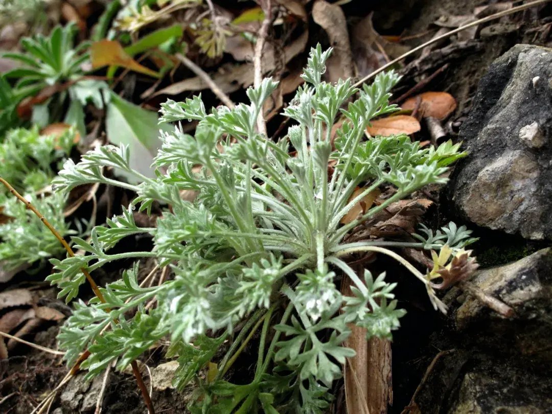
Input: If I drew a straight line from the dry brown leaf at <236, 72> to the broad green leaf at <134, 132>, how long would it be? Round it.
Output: About 0.07 metres.
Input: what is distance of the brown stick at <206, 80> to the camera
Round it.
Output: 0.32 metres.
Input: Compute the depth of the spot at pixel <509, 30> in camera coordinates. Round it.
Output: Looks like 0.26 metres.
